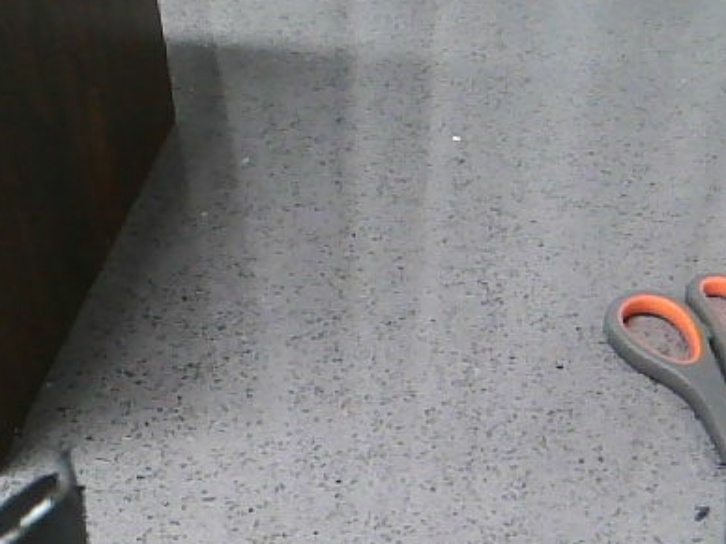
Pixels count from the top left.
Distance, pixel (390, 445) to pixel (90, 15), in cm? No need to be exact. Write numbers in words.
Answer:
twenty-two centimetres
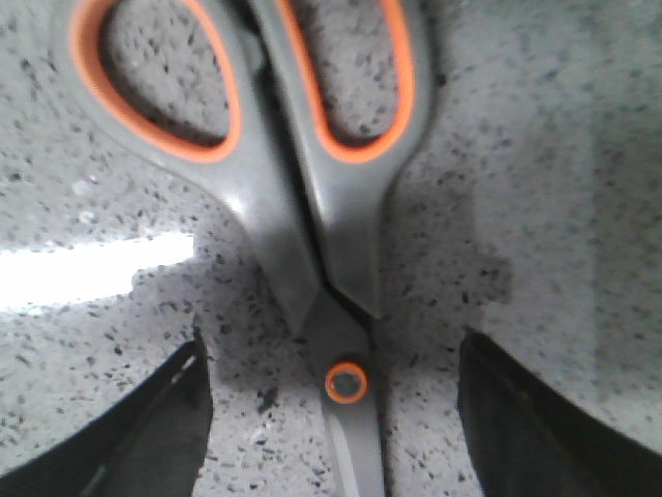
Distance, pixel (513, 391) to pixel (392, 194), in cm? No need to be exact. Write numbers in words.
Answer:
six centimetres
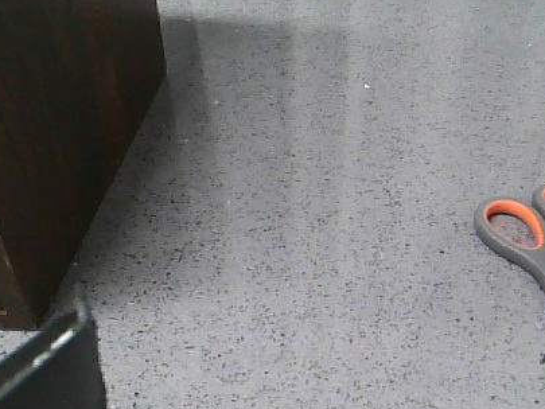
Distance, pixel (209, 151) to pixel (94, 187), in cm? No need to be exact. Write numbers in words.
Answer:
eight centimetres
